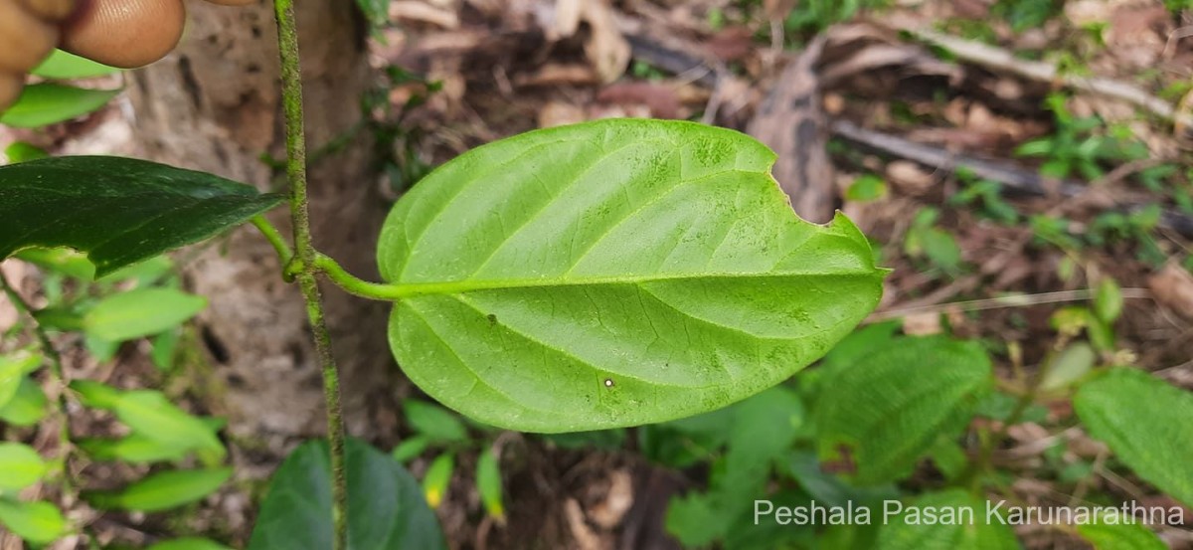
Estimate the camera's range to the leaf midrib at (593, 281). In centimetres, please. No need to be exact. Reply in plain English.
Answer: The depth is 19 cm.
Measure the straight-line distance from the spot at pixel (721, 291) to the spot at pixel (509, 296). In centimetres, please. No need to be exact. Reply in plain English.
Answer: Just about 5 cm.
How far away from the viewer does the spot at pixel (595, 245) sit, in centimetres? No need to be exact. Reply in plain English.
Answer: I'd say 19 cm.
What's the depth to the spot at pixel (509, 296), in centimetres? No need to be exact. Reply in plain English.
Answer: It's roughly 20 cm from the lens.
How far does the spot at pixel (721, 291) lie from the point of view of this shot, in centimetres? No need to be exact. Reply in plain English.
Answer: 19 cm, roughly.
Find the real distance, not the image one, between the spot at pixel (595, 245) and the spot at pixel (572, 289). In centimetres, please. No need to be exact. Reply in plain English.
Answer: Somewhere around 1 cm.
